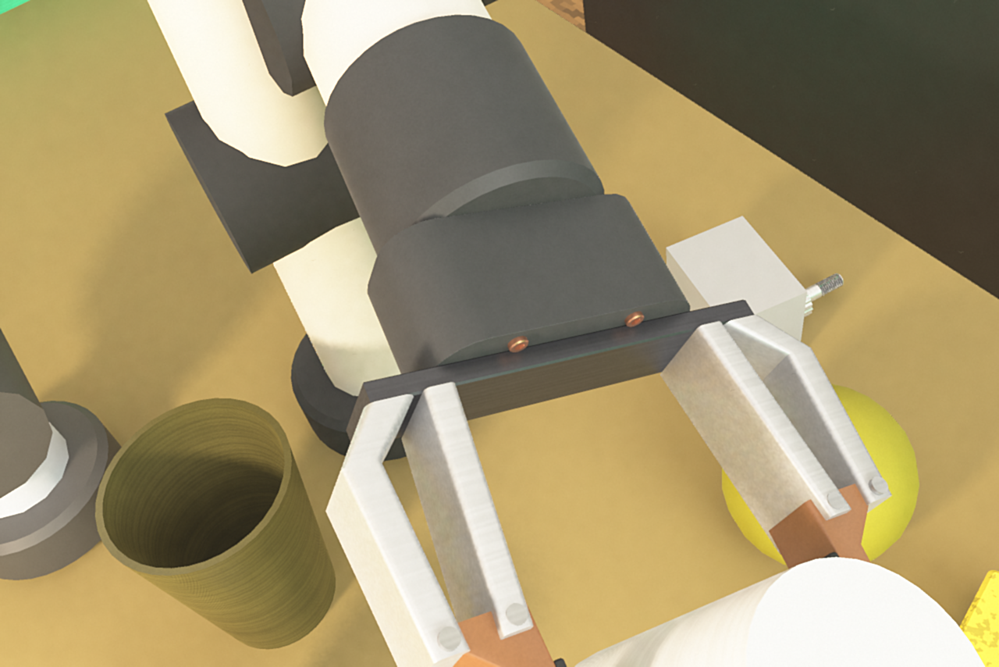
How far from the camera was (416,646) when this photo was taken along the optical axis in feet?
0.649

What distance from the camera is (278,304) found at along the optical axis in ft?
2.012

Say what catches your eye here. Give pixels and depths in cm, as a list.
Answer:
- cup [207, 509]: 47.1 cm

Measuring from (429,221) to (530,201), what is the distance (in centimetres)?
2.9

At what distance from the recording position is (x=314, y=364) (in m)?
0.533

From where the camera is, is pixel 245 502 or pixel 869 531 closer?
pixel 869 531

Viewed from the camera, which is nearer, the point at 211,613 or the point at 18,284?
the point at 211,613

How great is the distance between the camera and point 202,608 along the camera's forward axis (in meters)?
0.421

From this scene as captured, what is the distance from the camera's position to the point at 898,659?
18.3cm

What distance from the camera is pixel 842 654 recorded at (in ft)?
0.591

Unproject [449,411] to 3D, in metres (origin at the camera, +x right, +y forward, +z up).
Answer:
(-0.011, 0.222, -0.017)

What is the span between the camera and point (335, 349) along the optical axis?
485 millimetres

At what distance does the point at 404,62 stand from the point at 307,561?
9.95 inches

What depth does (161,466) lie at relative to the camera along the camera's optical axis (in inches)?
17.39

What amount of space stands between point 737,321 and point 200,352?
0.412 metres

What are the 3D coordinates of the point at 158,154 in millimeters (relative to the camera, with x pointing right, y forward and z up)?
(-248, 726, 130)

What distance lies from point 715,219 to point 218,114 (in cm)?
33.0

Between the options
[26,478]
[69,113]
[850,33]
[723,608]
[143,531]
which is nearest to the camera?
[723,608]
